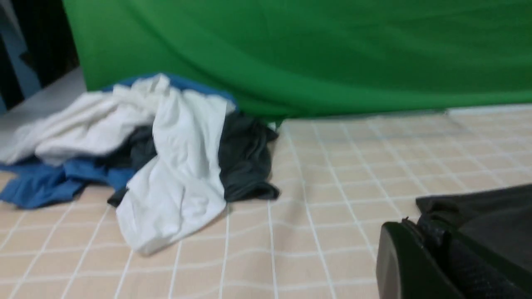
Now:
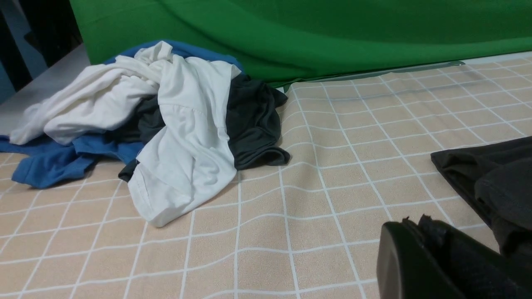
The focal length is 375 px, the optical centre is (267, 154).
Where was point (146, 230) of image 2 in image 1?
[131, 258]
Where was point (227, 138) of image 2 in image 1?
[219, 170]
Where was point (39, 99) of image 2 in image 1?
[31, 120]
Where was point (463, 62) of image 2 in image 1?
[447, 112]
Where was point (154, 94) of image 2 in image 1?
[149, 124]
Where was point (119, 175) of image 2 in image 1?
[108, 201]
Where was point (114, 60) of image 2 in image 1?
[111, 89]
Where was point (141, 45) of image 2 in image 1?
[139, 76]
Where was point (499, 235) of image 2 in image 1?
hidden
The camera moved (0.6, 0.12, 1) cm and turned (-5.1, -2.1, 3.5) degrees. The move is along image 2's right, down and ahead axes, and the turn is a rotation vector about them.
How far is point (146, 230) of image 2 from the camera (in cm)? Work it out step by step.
Match in image 1: (131, 258)
Lens distortion: small
Without the rotation = (131, 258) rotated by (5.1, 2.1, -3.5) degrees = (154, 229)
Shift in x = 154 - 146 = 8 px, too small to triangulate
Depth ~ 37.7 cm
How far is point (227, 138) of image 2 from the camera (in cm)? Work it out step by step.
Match in image 1: (219, 170)
Lens distortion: small
Without the rotation = (219, 170) rotated by (5.1, 2.1, -3.5) degrees = (233, 139)
Shift in x = 233 - 227 = 6 px, too small to triangulate
Depth ~ 46.1 cm
